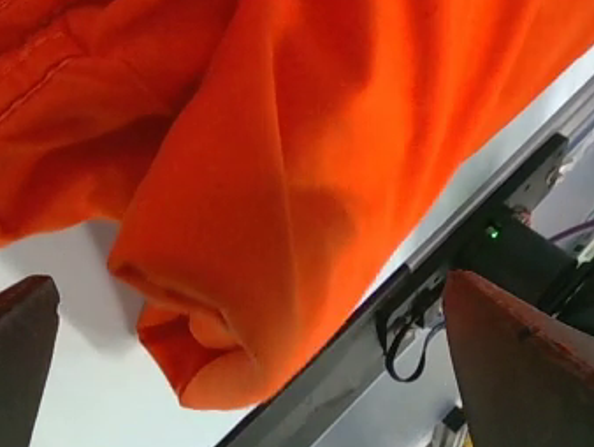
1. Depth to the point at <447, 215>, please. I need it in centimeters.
44.7 cm
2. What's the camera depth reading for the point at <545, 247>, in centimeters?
45.8 cm
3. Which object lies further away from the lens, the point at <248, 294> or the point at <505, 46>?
The point at <505, 46>
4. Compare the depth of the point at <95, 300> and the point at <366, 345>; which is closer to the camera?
The point at <95, 300>
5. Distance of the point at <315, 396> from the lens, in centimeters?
45.1 cm
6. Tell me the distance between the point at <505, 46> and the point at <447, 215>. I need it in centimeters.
25.7 cm
